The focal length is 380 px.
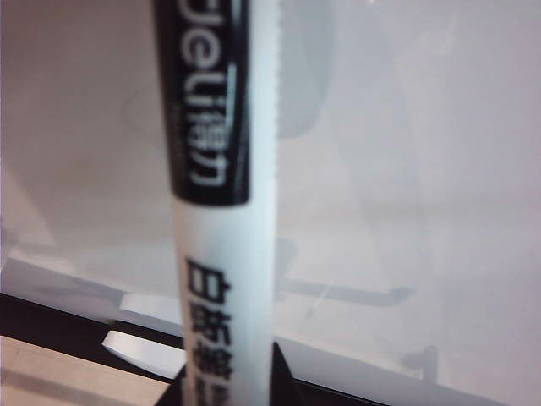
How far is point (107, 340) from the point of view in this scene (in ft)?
1.153

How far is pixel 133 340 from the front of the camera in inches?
13.86

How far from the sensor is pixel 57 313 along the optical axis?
39.6cm

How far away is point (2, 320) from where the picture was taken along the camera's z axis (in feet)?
1.281

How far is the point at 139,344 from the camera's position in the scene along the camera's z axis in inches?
13.83
